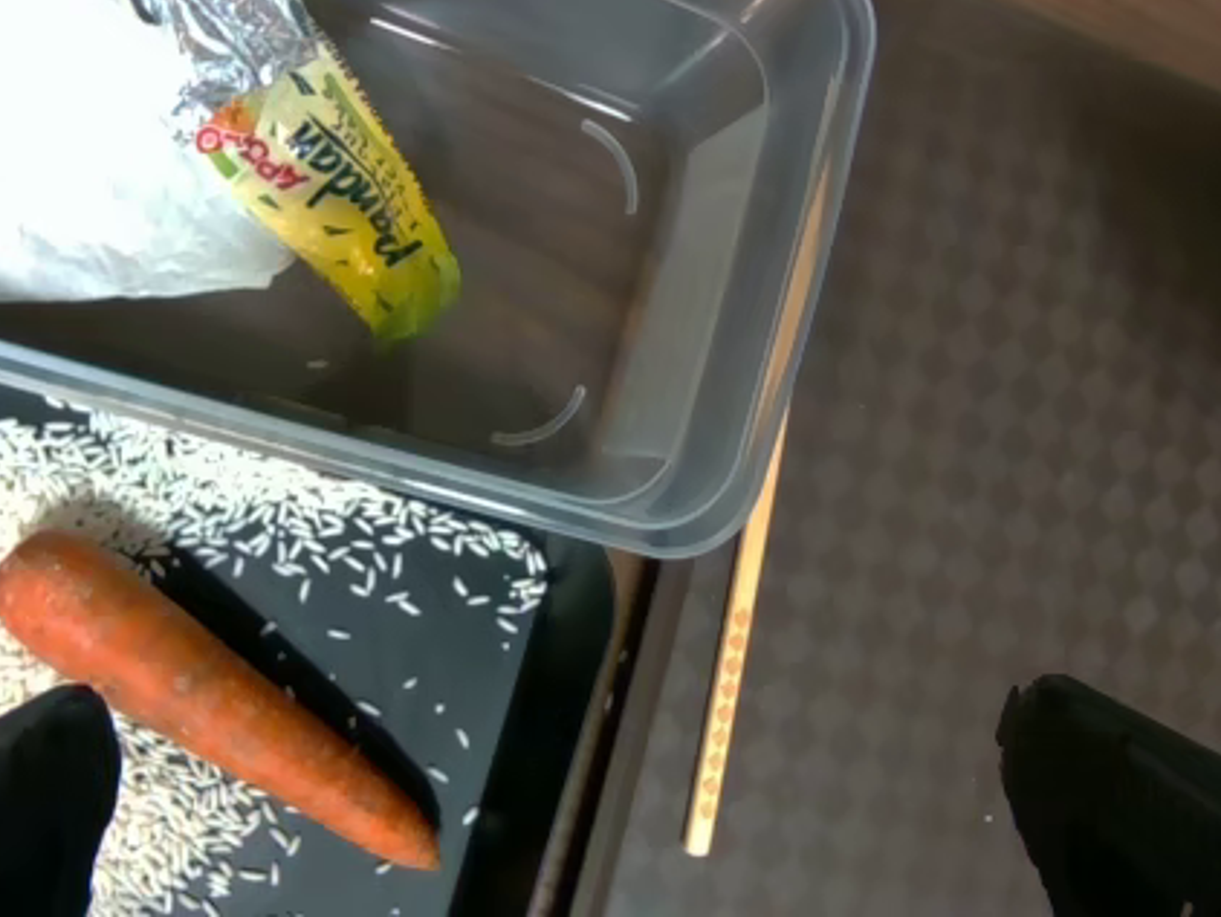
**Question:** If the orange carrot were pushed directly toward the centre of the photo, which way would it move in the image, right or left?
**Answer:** right

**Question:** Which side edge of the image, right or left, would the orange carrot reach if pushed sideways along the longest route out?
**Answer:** right

